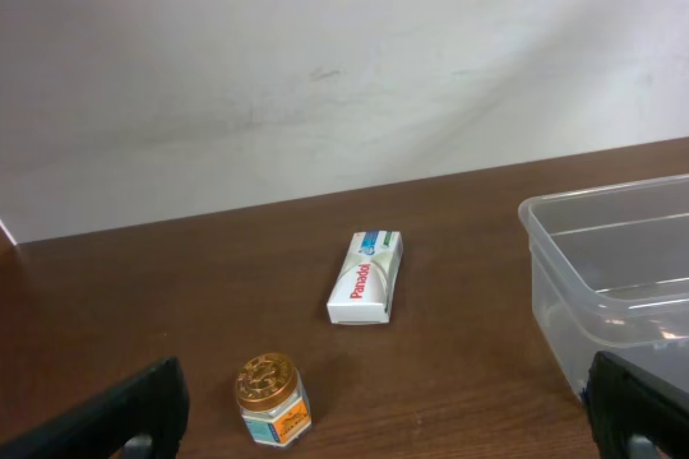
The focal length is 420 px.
> Once the photo is flipped top to bottom, which side of the frame holds the container @ (665, 253), right or left?
Right
> Tapping the container @ (665, 253) on its right edge sends it which way, away from the centre or toward the centre of the image?
Toward the centre
> If the jar were reflected across the gripper in the camera view, which side of the gripper would it end up on, right or left?
Right
